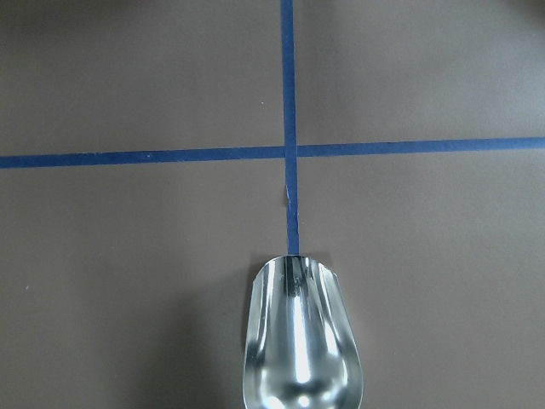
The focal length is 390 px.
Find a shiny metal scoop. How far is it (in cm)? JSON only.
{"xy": [301, 360], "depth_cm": 32.5}
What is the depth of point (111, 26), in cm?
31.7
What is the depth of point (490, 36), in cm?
34.0
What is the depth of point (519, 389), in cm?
37.0
